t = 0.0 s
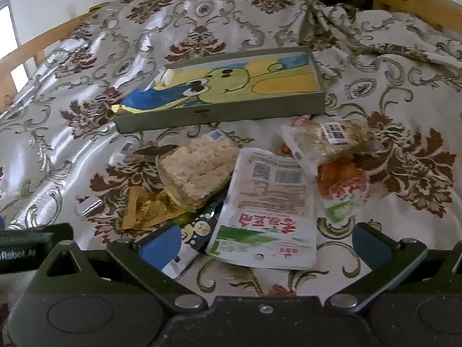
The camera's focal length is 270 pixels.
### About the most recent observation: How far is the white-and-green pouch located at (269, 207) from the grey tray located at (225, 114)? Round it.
approx 0.18 m

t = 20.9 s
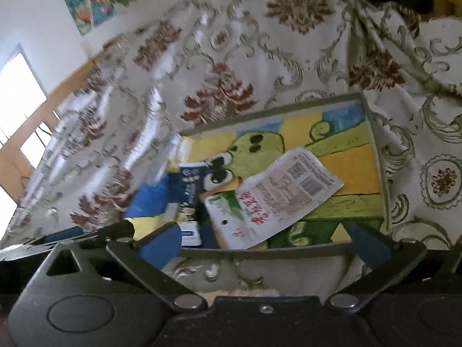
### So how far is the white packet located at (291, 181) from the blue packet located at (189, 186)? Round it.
About 0.17 m apart.

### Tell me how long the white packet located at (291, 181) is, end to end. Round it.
around 0.16 m

